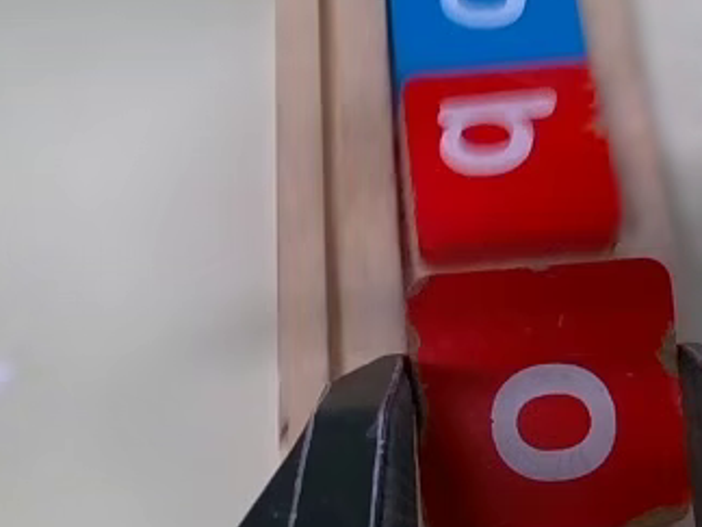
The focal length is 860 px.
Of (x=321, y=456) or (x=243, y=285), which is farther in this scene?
(x=243, y=285)

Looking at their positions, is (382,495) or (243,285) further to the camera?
(243,285)

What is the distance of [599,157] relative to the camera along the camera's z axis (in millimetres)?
127

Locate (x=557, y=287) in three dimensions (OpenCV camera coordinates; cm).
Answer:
(2.6, 0.3, 10.5)

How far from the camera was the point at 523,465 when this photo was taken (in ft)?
0.311

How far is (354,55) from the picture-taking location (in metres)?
0.149

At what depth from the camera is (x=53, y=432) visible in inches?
4.94

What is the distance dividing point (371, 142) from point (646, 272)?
5.4cm

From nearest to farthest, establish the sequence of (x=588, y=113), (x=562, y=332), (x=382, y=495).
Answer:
(x=382, y=495)
(x=562, y=332)
(x=588, y=113)

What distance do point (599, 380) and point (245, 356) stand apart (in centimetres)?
5.4

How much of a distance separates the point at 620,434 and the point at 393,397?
0.095 feet

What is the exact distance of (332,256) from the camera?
13.2 cm

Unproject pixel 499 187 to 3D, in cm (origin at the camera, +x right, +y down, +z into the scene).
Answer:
(2.2, -1.1, 12.6)

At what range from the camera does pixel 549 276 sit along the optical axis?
0.346ft

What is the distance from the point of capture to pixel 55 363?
13.1 centimetres

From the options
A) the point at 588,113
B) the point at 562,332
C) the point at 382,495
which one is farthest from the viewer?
the point at 588,113

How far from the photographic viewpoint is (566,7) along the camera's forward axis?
0.143m

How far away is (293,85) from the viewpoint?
5.82 inches

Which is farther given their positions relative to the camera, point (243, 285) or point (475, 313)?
point (243, 285)

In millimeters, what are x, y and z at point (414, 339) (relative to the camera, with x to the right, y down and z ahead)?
(8, 9, 103)

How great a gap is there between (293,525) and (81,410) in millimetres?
69
